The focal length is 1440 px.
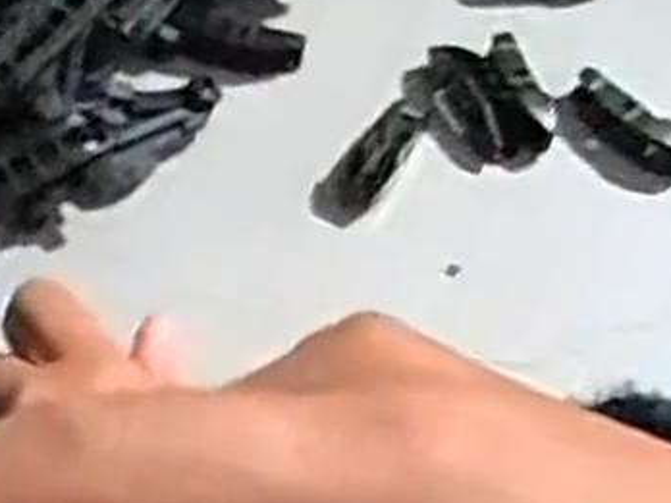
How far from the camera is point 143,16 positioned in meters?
0.527

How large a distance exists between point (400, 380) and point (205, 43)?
373 mm

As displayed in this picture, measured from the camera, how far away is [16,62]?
0.485 meters

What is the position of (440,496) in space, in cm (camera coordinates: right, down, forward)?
(1.2, 2.8, 17.0)

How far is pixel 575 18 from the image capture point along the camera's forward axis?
593 millimetres

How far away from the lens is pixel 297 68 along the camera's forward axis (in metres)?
0.548

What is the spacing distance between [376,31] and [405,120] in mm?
50

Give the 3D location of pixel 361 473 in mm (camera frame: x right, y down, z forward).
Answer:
(3, 25, 168)

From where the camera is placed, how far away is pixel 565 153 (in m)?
0.537

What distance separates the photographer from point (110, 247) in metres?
0.495

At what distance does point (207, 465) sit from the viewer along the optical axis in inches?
6.37

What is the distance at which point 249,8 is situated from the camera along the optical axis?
0.547 m

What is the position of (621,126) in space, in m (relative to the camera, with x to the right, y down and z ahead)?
(0.104, -0.046, 0.538)

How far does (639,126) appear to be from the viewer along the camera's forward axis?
53.0 centimetres
